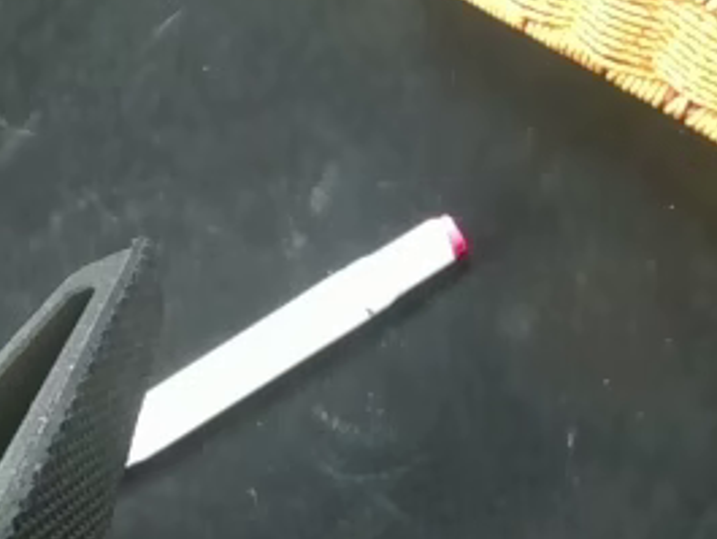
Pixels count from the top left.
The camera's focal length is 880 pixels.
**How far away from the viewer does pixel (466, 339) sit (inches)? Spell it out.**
Eleven inches

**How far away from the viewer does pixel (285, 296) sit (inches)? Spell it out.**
Twelve inches

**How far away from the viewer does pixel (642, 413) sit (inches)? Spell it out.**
Ten inches

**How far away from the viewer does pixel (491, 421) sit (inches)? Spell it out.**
Eleven inches

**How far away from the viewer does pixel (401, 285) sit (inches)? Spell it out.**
Eleven inches

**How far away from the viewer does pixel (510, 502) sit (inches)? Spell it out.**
Ten inches

